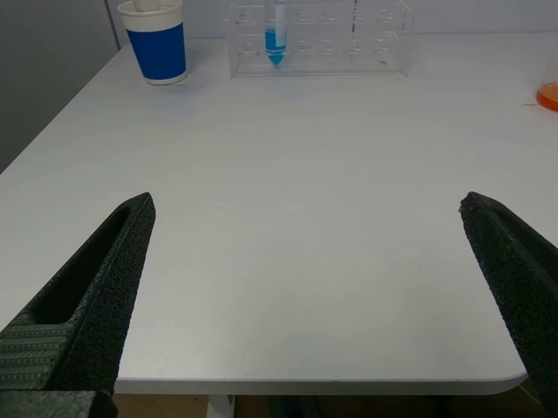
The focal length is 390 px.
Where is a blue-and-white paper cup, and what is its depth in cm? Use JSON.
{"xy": [154, 26], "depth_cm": 46.7}
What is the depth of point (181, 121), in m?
0.44
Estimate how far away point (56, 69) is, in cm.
74.3
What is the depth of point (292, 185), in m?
0.34
